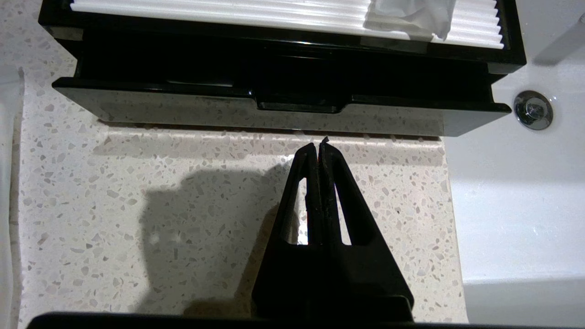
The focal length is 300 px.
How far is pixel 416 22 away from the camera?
0.435ft

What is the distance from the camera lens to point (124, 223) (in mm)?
166

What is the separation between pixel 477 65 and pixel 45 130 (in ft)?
0.783

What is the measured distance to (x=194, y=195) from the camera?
0.174 metres

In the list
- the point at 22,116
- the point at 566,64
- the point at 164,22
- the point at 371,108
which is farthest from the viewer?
the point at 566,64

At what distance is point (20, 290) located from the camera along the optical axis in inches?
5.96

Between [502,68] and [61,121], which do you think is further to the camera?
[61,121]

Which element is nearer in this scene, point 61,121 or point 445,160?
point 61,121

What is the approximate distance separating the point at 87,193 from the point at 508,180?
427 mm

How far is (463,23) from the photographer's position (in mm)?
141

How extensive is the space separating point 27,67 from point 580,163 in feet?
1.874

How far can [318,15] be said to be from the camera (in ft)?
0.436

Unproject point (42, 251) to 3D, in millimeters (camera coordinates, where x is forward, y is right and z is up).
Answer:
(158, -134, -46)

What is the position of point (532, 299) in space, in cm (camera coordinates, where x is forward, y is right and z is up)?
(30.7, 25.5, -14.1)

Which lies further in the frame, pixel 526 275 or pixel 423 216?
pixel 526 275

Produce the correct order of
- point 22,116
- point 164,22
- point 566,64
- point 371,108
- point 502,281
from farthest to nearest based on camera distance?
1. point 566,64
2. point 502,281
3. point 22,116
4. point 371,108
5. point 164,22

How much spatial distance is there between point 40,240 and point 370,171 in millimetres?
194

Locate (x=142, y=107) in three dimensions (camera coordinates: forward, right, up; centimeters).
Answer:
(14.5, -7.3, 2.9)

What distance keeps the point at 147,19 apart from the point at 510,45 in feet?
0.553

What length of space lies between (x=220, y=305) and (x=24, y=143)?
0.479ft

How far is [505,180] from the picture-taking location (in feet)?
1.171

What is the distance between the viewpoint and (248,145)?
185 millimetres

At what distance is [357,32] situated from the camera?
0.133 meters
